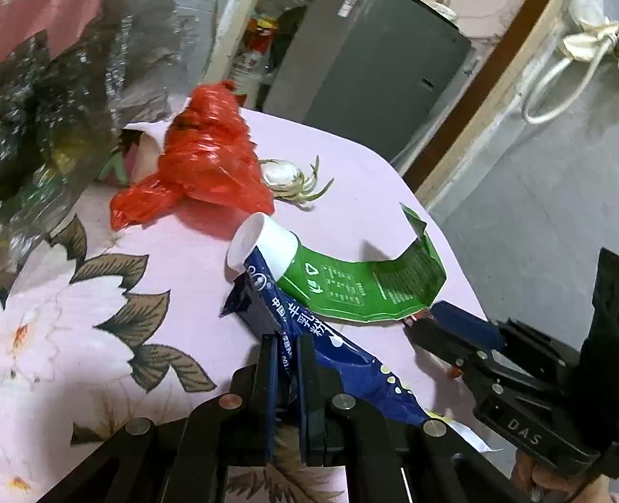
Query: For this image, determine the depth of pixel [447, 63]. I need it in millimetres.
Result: roughly 889 millimetres
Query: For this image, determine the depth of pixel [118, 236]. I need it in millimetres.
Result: roughly 159 millimetres
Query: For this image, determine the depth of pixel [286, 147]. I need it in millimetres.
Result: roughly 323 millimetres
